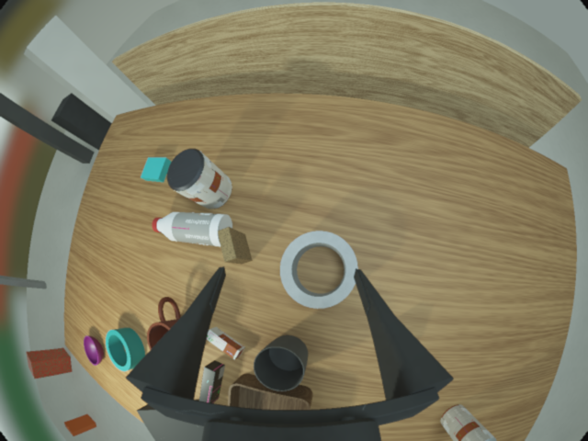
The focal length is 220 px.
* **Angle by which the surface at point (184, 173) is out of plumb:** 90°
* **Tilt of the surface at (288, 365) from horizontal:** 2°
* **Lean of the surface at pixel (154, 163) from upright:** 90°
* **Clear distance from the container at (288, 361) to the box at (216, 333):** 41mm
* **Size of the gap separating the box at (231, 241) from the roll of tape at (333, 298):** 61mm
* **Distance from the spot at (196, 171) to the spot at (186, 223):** 98mm
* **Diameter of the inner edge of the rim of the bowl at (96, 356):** 79mm
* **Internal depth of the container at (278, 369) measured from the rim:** 67mm
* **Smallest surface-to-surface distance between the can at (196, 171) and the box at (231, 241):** 67mm
